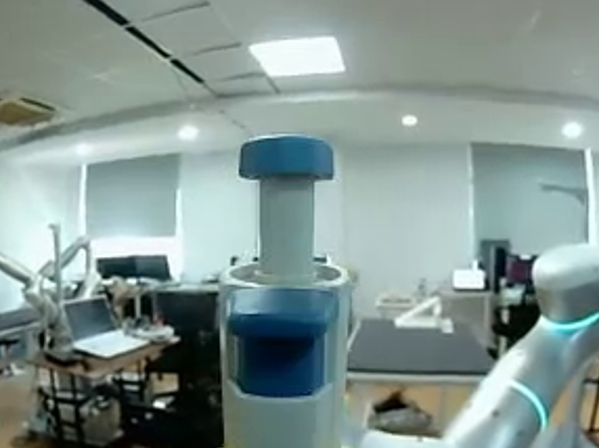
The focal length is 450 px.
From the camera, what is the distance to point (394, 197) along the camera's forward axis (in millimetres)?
5139

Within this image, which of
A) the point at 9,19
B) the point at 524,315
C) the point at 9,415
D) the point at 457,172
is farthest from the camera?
the point at 457,172

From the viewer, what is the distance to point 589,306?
0.49 m

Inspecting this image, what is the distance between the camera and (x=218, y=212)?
551.0 cm

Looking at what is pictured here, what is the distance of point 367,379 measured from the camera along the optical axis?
169.9cm

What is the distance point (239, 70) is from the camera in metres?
3.36

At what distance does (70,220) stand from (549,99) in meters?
6.04

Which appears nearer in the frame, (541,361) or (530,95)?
(541,361)

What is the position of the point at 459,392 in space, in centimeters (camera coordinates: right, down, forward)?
(136.9, 137.9, 338.5)

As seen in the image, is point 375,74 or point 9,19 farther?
point 375,74

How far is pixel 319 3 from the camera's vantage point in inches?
92.18

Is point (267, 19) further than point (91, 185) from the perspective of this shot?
No

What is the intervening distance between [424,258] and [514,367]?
473.3 cm

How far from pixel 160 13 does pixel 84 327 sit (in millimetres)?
1835

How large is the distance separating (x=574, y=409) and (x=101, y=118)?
463.1 cm

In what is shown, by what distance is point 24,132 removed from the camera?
4238 millimetres

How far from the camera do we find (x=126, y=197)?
18.736 ft

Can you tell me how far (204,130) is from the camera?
4.64m

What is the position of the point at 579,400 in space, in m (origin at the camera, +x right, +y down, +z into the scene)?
(1.592, 0.926, 1.997)

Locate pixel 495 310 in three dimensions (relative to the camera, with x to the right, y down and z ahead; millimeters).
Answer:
(2210, 917, 4597)

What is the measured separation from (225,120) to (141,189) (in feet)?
6.62

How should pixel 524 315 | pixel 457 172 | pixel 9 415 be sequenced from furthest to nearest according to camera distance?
pixel 457 172 > pixel 524 315 > pixel 9 415

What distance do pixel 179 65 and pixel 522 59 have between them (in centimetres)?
255.7
